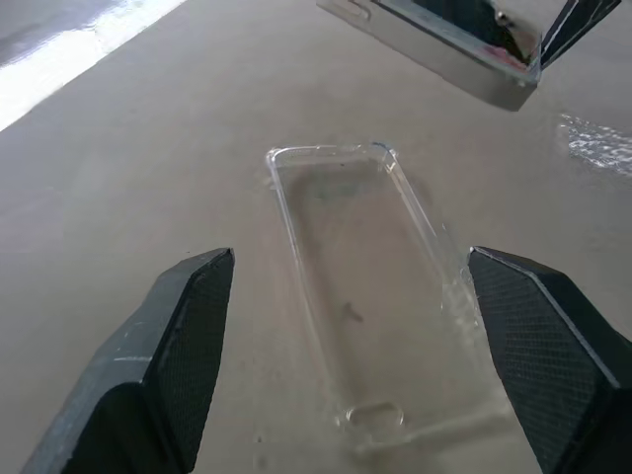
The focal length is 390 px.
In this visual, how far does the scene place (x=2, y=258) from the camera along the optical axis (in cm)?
13.2

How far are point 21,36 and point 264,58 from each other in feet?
0.46

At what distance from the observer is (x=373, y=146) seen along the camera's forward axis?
7.62 inches

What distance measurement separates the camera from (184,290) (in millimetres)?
72

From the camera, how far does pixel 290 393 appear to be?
117 millimetres

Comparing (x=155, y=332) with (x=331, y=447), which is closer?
(x=155, y=332)

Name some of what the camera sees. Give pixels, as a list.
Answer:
- clear plastic phone case (380, 296)

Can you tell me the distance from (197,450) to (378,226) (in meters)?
0.11

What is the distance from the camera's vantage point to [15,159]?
0.529 ft

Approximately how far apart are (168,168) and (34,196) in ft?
0.17

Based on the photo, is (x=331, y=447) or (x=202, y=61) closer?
(x=331, y=447)

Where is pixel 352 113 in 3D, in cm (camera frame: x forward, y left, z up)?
(20.9, -1.9, 6.7)

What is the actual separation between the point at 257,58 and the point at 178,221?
0.431 feet

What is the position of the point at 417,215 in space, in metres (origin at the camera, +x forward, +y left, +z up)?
(0.168, -0.044, 0.009)

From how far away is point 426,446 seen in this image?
0.11m

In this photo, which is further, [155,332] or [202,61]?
[202,61]

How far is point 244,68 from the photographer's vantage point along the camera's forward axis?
0.739ft

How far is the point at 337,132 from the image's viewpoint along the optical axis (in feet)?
0.65
